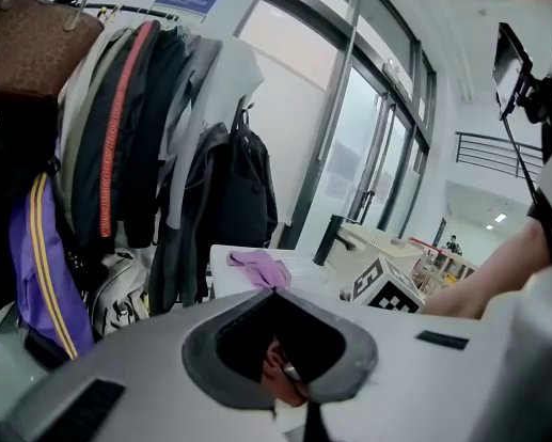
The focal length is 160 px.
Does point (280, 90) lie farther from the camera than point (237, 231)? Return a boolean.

true

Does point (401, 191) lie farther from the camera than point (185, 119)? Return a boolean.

true

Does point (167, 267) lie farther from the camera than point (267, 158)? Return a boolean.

false

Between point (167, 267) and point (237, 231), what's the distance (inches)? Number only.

13

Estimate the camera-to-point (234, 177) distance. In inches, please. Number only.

19

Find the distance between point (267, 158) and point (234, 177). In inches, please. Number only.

11

